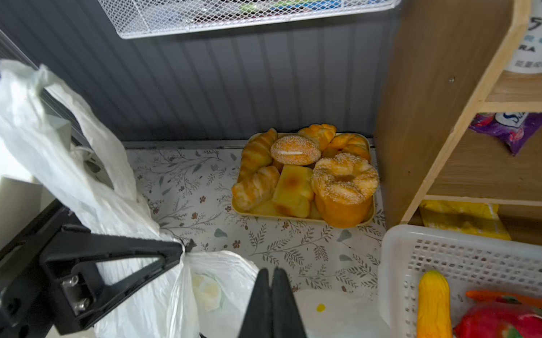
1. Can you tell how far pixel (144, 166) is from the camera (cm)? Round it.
69 cm
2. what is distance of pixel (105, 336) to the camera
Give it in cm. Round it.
21 cm
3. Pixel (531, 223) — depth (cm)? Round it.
42 cm
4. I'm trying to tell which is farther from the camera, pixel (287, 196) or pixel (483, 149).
pixel (287, 196)
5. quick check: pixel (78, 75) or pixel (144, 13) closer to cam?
pixel (144, 13)
